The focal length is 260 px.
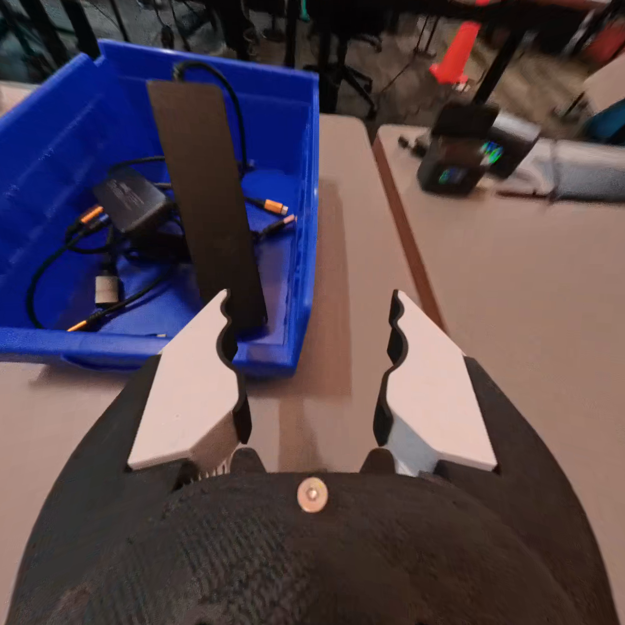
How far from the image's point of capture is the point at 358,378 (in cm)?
22.2

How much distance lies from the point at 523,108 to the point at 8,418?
140.74 inches

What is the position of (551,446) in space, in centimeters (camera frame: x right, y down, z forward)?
(19.5, 10.9, 21.4)

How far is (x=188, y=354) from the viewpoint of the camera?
3.44 inches

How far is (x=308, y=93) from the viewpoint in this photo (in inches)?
10.93

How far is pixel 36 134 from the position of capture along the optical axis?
7.63 inches

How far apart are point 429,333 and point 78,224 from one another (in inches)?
10.45

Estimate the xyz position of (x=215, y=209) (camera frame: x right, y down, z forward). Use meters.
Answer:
(-0.070, -0.075, 0.189)

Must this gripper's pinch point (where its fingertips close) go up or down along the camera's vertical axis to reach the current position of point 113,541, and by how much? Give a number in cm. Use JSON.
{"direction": "down", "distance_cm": 5.5}

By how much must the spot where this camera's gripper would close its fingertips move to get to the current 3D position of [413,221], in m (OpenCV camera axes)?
(0.130, -0.103, 0.185)

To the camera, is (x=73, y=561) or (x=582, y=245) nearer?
(x=73, y=561)

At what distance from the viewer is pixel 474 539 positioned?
44mm

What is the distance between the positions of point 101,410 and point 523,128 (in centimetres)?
59.5

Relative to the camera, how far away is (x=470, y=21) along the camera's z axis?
1167mm

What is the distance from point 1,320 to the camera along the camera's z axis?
0.575 feet

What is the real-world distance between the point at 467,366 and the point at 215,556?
8.1cm

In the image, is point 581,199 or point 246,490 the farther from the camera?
point 581,199

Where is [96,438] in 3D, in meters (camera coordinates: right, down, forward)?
(-0.052, 0.030, 0.063)

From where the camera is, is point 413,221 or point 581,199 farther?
point 581,199

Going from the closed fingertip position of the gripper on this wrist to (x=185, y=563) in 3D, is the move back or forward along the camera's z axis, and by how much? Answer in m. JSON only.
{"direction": "back", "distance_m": 0.111}

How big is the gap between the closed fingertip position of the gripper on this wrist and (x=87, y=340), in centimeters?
14.2

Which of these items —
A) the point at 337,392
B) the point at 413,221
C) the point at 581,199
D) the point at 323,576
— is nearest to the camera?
the point at 323,576

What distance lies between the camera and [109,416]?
0.222ft

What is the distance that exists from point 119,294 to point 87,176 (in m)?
0.112

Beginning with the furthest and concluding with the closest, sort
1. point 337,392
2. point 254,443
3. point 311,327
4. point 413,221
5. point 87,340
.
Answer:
point 413,221, point 311,327, point 337,392, point 254,443, point 87,340

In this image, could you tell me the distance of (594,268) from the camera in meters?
0.332

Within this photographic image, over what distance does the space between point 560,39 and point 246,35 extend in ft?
12.453
